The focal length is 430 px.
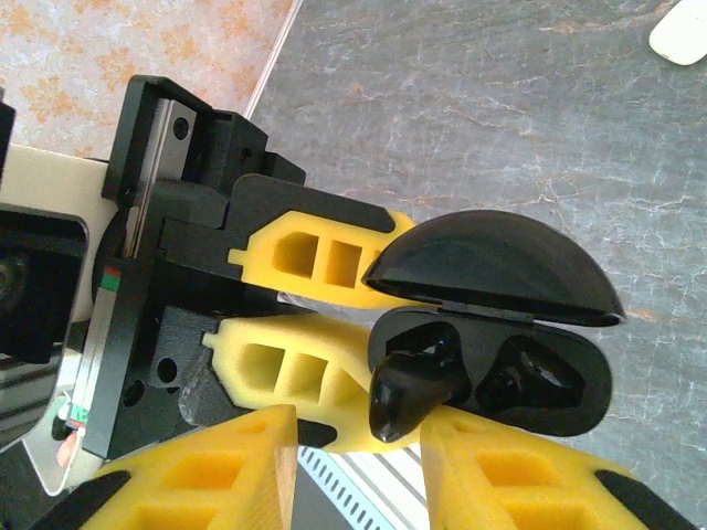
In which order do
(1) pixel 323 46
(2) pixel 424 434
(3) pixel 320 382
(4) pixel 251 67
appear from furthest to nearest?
(4) pixel 251 67, (1) pixel 323 46, (3) pixel 320 382, (2) pixel 424 434

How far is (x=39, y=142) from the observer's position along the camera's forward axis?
21.93 inches

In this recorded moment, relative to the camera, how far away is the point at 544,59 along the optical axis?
41.0cm

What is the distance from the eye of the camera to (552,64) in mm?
405

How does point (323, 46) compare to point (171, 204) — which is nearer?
point (171, 204)

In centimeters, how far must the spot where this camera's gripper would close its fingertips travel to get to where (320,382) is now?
1.8

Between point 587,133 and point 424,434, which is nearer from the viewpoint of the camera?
point 424,434

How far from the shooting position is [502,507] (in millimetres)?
56

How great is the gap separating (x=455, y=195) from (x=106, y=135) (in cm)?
49.9

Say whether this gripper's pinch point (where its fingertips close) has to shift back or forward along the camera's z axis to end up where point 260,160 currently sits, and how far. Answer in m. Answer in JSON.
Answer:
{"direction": "forward", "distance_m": 0.054}

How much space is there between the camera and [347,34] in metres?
0.560

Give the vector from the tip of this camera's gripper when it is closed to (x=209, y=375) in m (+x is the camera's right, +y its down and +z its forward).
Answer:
(-0.036, -0.008, 0.009)

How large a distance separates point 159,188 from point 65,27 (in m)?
0.579

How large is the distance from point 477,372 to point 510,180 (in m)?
0.363

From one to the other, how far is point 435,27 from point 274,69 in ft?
0.856

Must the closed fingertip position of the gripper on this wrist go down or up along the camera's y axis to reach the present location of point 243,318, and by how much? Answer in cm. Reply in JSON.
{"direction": "up", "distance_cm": 2.1}

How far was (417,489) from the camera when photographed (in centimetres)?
43.3

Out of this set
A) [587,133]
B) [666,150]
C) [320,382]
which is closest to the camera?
[320,382]

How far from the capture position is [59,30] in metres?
0.517

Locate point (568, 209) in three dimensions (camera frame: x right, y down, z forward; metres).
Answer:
(0.187, -0.046, 0.383)

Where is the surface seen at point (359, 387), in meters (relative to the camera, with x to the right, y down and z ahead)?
(0.000, 0.031, 0.107)

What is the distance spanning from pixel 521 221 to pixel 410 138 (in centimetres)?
43.1

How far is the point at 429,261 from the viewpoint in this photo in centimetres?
7.8

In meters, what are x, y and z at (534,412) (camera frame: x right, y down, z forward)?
(0.035, 0.030, 0.084)

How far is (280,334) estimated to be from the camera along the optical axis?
10.2 cm

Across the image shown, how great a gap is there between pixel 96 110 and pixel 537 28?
559 millimetres

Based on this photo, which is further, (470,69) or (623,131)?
(470,69)
